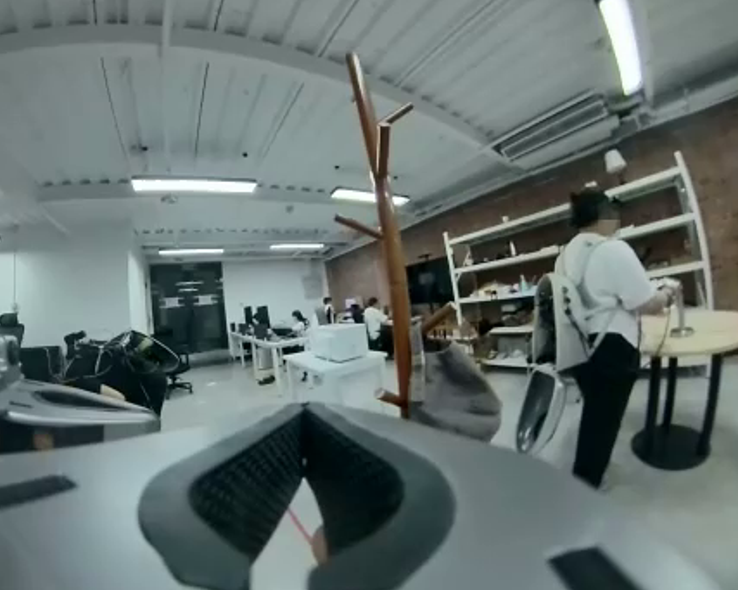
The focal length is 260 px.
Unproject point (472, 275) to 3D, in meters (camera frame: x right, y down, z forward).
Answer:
(1.526, -0.260, 3.849)

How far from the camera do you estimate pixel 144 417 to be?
0.432ft

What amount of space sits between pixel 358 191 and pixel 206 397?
355.4 centimetres

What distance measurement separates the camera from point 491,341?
352.7 cm

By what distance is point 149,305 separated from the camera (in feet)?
13.048

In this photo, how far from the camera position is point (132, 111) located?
1169mm

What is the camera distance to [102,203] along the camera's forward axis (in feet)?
6.236

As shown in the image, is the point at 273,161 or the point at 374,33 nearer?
the point at 374,33

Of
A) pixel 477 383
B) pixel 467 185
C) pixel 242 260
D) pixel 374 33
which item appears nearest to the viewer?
pixel 477 383

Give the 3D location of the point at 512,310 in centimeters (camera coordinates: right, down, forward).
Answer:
(183.0, 21.5, 328.4)

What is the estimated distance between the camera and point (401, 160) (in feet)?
10.009

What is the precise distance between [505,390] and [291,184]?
355.1 cm

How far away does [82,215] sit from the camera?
2.144 meters

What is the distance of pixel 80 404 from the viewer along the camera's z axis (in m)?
0.109

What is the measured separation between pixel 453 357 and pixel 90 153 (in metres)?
3.085

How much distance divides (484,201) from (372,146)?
3.980 meters

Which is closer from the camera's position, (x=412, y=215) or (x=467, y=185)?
(x=467, y=185)
